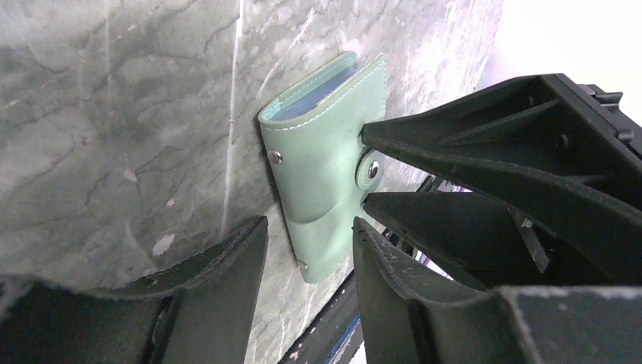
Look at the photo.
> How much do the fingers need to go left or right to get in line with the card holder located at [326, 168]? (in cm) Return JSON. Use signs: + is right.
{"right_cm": 0.9}
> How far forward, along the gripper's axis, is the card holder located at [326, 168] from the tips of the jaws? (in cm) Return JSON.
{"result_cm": 1.5}
